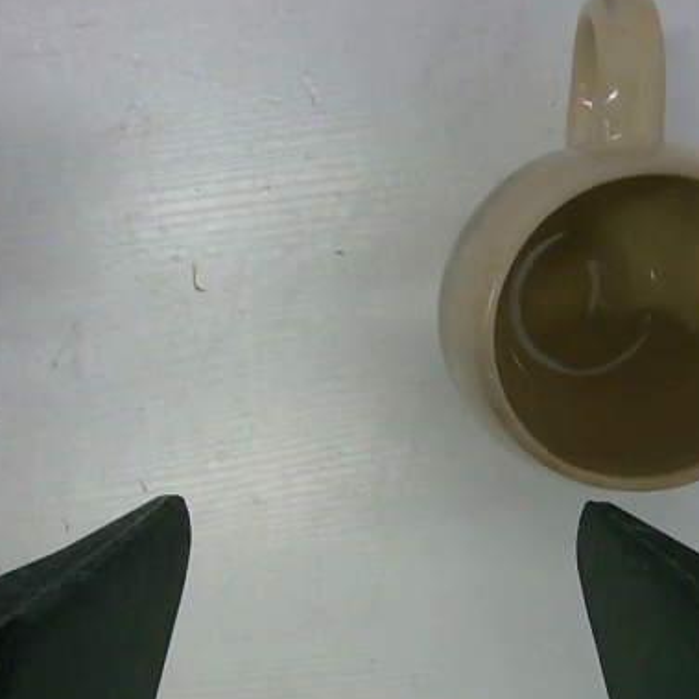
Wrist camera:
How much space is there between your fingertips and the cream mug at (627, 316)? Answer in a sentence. The cream mug at (627, 316) sits 15.0cm from the gripper's fingertips.
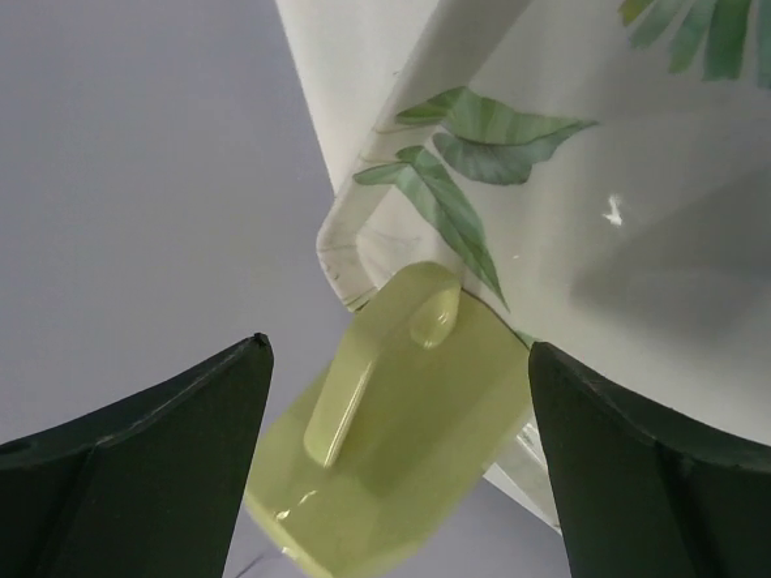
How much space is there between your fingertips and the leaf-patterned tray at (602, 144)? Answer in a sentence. The leaf-patterned tray at (602, 144) sits 7.7cm from the gripper's fingertips.
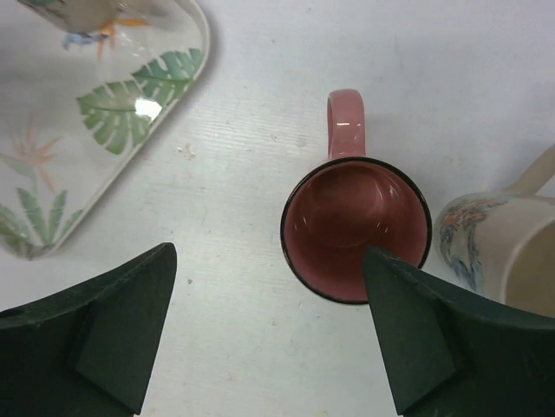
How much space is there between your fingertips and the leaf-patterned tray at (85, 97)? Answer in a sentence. The leaf-patterned tray at (85, 97) sits 27.7cm from the gripper's fingertips.
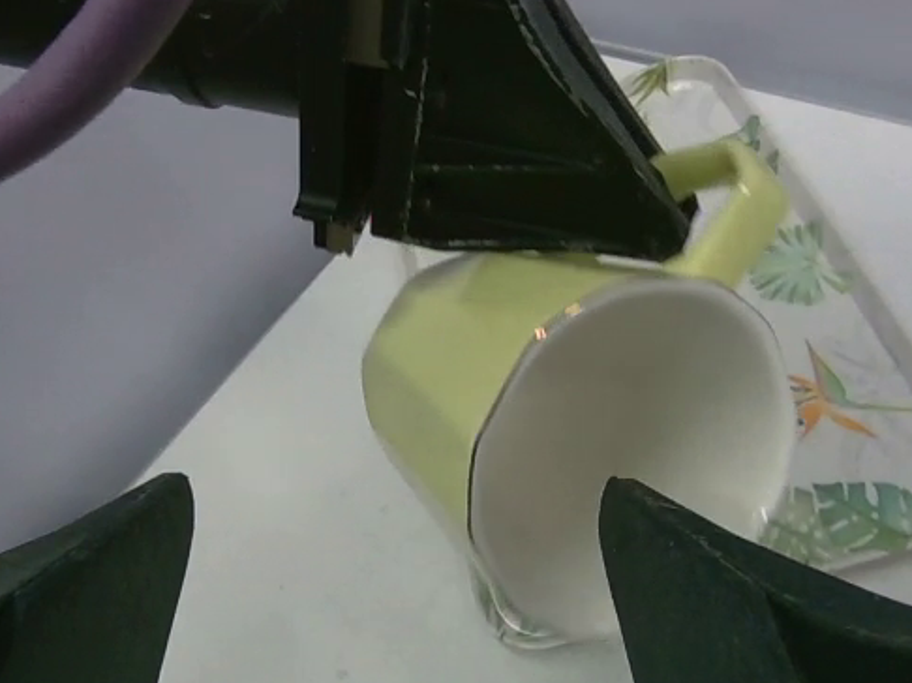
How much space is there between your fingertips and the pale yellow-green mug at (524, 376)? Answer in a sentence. The pale yellow-green mug at (524, 376) sits 3.6cm from the gripper's fingertips.
